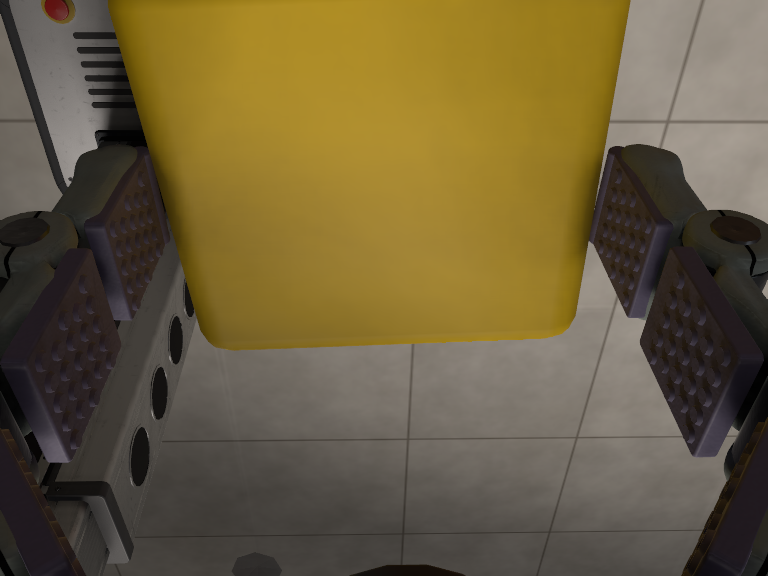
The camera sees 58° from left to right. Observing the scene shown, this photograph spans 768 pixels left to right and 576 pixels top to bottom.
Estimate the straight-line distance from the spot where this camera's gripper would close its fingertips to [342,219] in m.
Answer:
0.008

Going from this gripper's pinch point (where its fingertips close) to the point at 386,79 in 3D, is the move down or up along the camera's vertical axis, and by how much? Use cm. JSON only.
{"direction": "up", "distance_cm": 2.1}

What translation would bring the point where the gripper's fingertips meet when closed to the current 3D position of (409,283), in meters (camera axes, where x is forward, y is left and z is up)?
(0.011, -0.006, -0.014)

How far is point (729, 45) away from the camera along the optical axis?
4.336 ft

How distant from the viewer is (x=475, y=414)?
1.971 m

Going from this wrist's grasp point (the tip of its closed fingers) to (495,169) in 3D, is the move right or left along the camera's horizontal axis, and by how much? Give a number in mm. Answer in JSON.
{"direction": "right", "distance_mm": 22}

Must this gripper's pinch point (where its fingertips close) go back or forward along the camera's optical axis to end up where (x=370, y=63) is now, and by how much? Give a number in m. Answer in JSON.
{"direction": "back", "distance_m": 0.020}

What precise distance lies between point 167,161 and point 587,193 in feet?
0.268

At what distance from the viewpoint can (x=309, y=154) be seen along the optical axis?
13.0 centimetres

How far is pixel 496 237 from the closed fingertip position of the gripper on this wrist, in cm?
2.4

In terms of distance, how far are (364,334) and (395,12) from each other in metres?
0.072

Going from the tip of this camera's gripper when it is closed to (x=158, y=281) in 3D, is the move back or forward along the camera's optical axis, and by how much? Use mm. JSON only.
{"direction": "forward", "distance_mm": 704}

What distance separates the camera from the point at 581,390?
191.8 cm

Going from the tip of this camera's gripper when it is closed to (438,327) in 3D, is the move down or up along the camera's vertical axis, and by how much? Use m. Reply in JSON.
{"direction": "down", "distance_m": 0.024}

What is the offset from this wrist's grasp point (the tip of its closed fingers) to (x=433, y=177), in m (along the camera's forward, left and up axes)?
(-0.006, -0.010, 0.006)

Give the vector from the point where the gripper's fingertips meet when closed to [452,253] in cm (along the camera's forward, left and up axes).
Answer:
(0.6, -1.5, -0.8)

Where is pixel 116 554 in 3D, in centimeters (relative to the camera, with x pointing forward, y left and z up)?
(66.3, 25.5, -25.5)

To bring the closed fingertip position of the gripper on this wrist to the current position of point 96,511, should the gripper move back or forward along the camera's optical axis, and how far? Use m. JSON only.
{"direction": "forward", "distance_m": 0.480}

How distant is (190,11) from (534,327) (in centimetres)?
9.6

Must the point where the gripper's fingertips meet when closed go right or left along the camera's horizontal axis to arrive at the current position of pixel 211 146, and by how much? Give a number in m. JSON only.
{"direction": "left", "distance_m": 0.031}
